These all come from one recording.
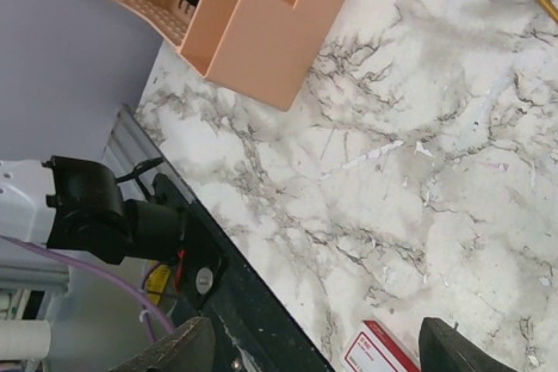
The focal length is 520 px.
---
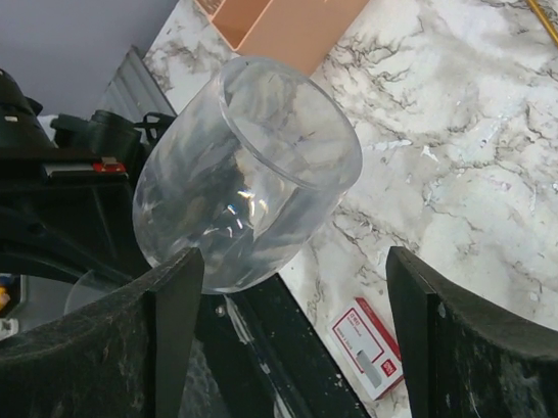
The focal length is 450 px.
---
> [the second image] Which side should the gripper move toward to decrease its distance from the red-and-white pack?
right
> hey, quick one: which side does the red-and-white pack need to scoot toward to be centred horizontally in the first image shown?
left
